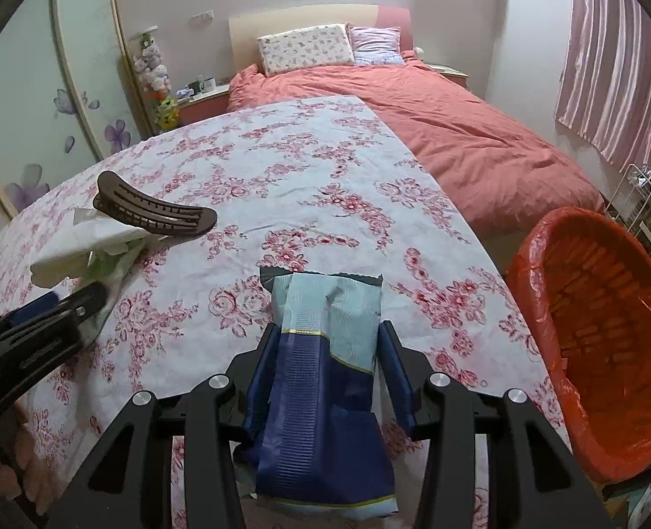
**Which one is closer up, the point at column 472, row 324 or the brown hair clip? Answer unknown if you can't see it.**
point at column 472, row 324

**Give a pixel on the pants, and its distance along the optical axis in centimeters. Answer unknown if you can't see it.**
unknown

**Which one's nearer, the point at column 253, row 403 or the point at column 339, row 262?**
point at column 253, row 403

**At which pixel can you see the tablecloth, and how far away, in centimeters? Answer unknown if you can't see it.**
column 309, row 189, 20.1 centimeters

